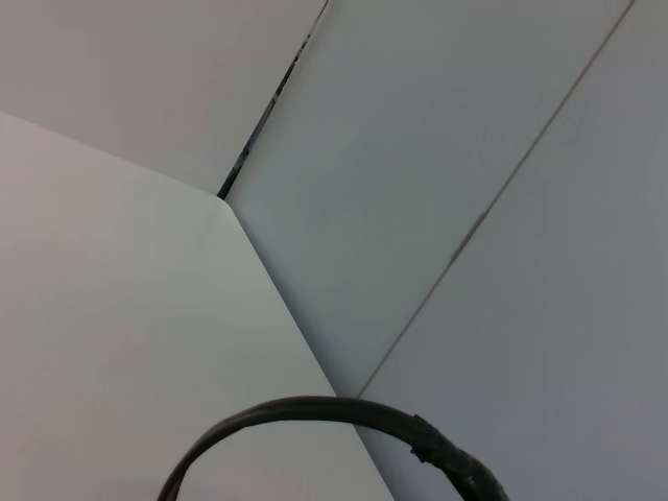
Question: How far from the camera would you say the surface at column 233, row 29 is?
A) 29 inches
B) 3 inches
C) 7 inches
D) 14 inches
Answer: A

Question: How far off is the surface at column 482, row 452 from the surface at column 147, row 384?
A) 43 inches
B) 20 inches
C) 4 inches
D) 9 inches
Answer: D

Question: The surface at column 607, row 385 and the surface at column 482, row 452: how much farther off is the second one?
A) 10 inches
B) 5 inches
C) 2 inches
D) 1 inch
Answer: C

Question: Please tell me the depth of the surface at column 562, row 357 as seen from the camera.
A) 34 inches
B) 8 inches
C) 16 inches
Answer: C

